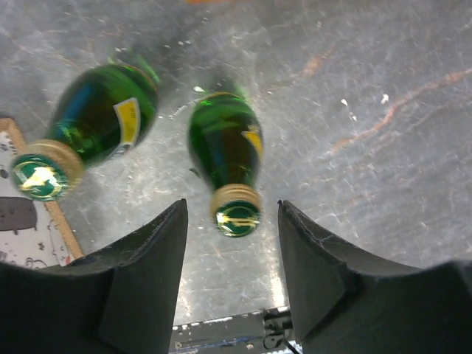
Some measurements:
Left or right: which way must the jaws travel to line up with the yellow label at 253,136?
Answer:
right
In the approach direction, what's the distance between the fingertips and the green bottle at 225,133? Answer in cm. Digits only.
Answer:
7.6
